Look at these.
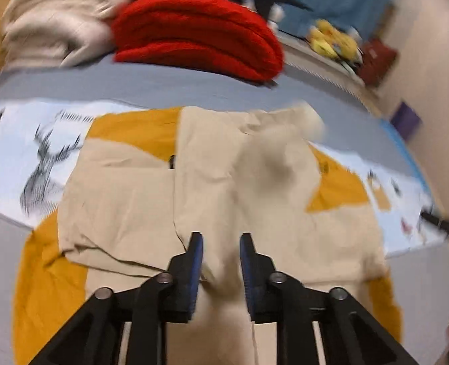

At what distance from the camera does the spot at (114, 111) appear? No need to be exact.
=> Around 0.37 m.
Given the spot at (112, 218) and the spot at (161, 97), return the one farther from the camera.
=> The spot at (161, 97) lies farther out.
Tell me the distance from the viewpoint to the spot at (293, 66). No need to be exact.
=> Close to 1.00 m.
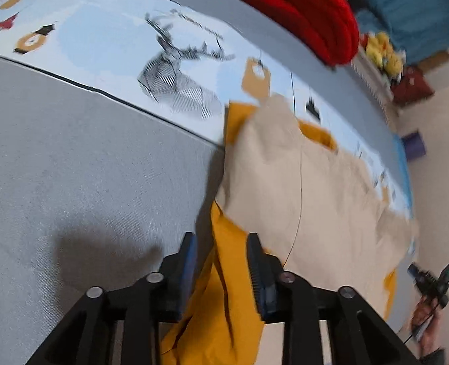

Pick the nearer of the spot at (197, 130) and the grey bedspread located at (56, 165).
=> The grey bedspread located at (56, 165) is in front.
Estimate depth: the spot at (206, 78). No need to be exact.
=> About 0.27 m.
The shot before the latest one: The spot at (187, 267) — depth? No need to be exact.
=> 0.09 m, roughly.
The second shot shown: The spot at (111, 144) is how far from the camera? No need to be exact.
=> Roughly 0.18 m.
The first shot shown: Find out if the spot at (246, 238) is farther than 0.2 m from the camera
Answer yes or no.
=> No
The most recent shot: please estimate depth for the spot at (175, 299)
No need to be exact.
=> Around 0.07 m.
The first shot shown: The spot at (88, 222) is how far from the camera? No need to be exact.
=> Estimated at 0.20 m.
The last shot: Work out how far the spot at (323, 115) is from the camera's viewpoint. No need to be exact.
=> 0.45 m, roughly.
